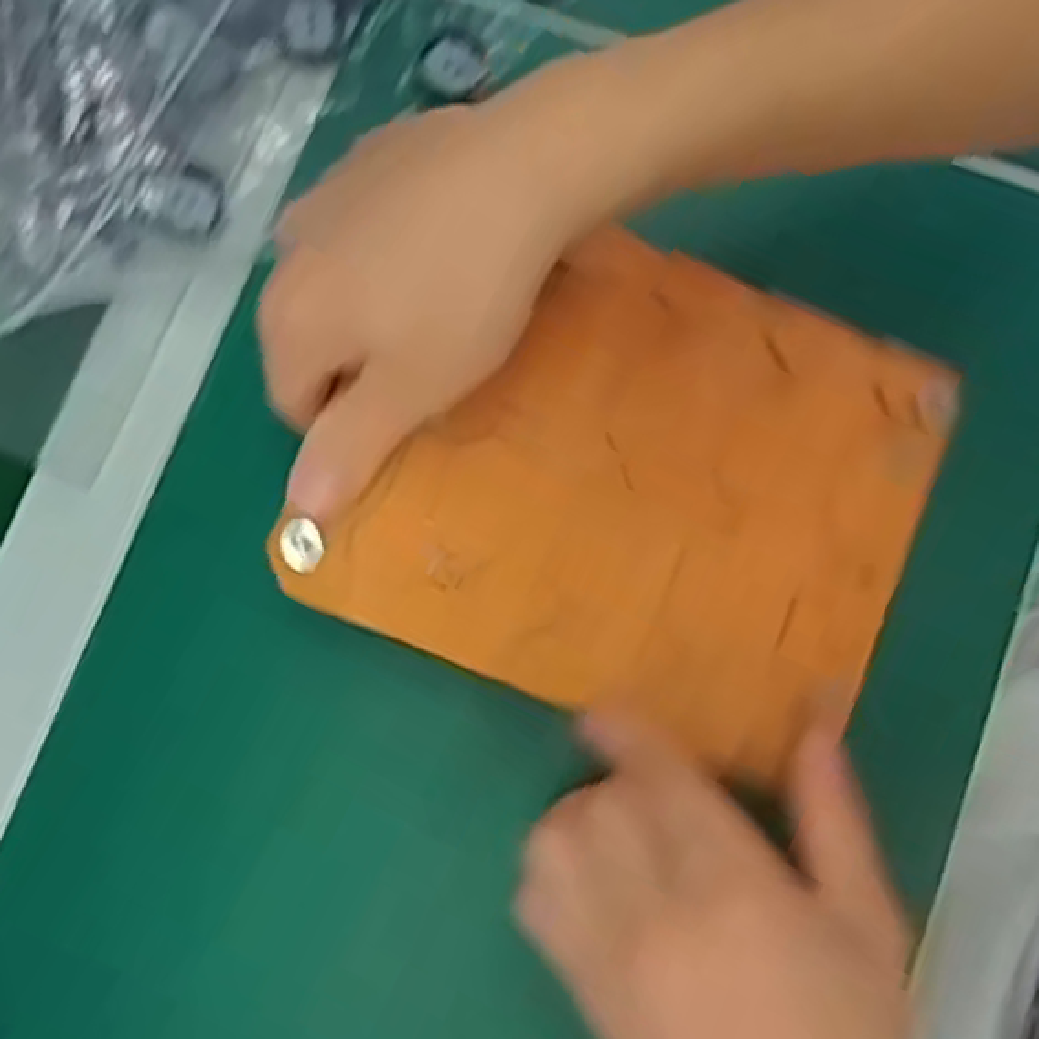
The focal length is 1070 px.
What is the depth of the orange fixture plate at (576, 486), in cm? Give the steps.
Edges: (279, 520), (799, 734)
Physical size ≈ 18.0 cm
Size in the image = √((799 − 279)² + (734 − 520)²) = 562 px
Depth = focal length × physical size ÷ size in the image = 1070 × 18.0 ÷ 562 = 34.3 cm
